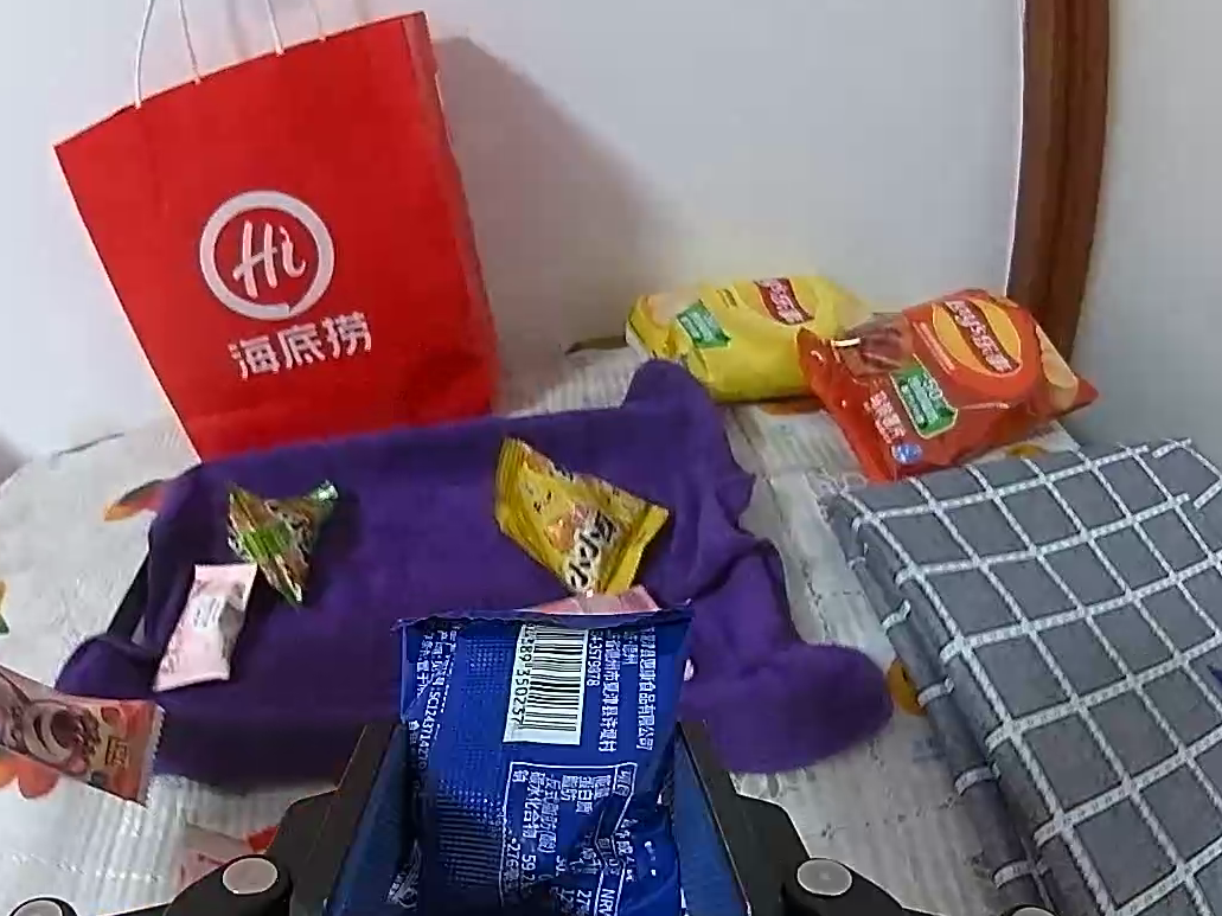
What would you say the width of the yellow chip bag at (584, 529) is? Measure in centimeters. 5 cm
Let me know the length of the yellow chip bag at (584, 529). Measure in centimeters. 8 cm
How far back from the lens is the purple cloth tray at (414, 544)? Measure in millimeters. 402 mm
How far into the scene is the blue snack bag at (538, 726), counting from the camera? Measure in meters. 0.11 m
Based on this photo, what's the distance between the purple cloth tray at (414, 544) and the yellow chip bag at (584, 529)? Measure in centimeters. 11 cm
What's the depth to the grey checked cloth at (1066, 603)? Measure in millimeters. 268 mm
